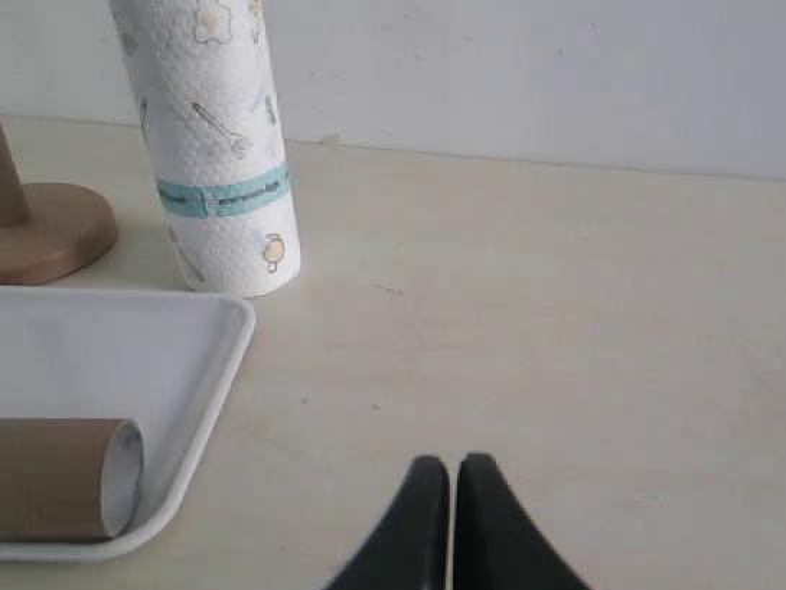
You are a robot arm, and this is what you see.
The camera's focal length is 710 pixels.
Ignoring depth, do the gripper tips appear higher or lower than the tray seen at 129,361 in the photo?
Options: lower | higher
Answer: lower
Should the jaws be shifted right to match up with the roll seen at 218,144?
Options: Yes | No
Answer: No
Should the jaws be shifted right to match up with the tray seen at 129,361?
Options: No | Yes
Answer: No
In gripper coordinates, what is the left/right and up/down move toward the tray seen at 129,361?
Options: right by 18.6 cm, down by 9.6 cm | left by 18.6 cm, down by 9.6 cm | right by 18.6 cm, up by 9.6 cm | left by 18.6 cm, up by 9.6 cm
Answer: left by 18.6 cm, down by 9.6 cm
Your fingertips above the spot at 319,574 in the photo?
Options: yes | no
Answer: yes
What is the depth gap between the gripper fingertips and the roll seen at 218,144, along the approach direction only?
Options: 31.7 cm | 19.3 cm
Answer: 31.7 cm
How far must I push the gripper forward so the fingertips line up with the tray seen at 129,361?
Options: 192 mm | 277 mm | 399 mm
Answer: 277 mm
